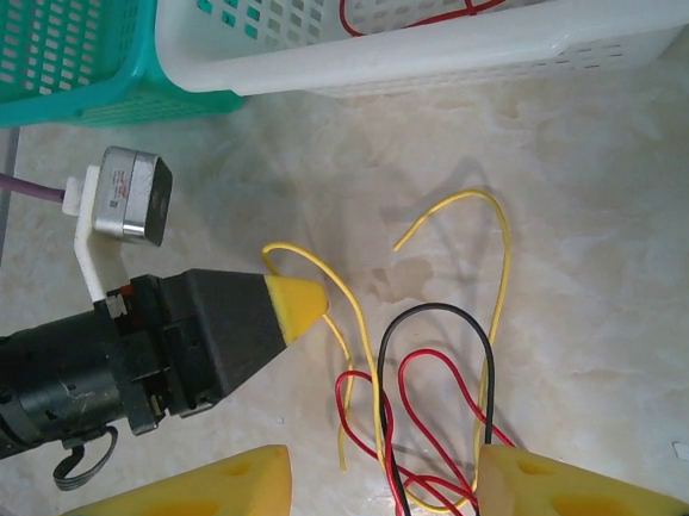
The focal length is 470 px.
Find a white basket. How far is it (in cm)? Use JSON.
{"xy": [268, 56], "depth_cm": 19.7}
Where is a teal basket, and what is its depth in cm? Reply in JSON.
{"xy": [78, 62], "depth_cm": 42.6}
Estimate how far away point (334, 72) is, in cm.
18.0
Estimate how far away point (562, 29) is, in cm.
13.8
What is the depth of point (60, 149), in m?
0.484
